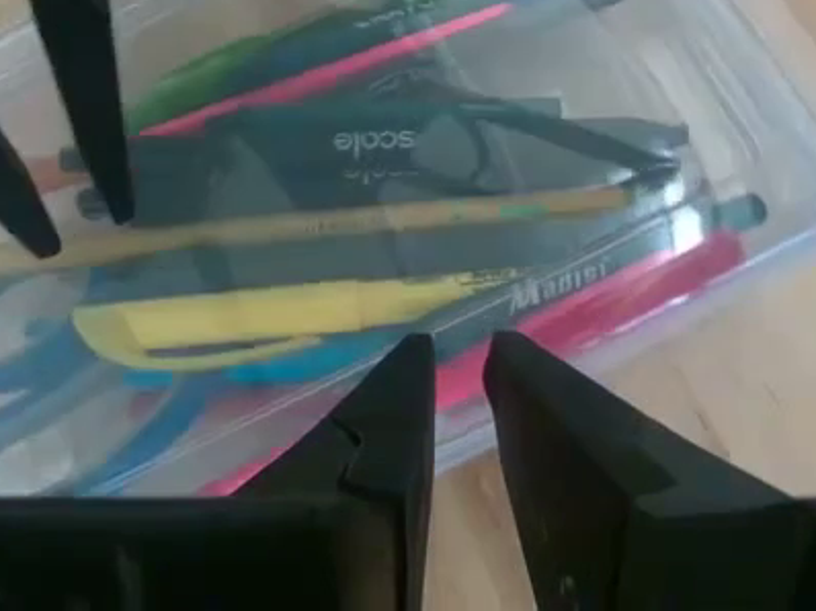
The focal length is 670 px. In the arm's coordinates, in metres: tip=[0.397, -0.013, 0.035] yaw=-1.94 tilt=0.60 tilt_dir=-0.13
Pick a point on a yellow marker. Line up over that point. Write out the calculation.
Yellow marker: pixel (249, 316)
Going straight down, the gripper lands at: (482, 372)
Error right in the image ≈ -0.054 m
Error up in the image ≈ 0.013 m
Image right, in the arm's axes = (cos(yaw), sin(yaw)) = (cos(-1.94), sin(-1.94)) = (-0.361, -0.933)
Image up, in the arm's axes = (-sin(yaw), cos(yaw)) = (0.933, -0.361)
Move = error right × image right + error up × image up = -0.054 × (-0.361, -0.933) + 0.013 × (0.933, -0.361) = (0.032, 0.046) m
Goal = tip + move = (0.397, -0.013) + (0.032, 0.046) = (0.429, 0.033) m
Distance to move = √(0.032² + 0.046²) = 0.056 m
Lined up already (within 0.02 m)? 0.056 ≥ 0.02, so no
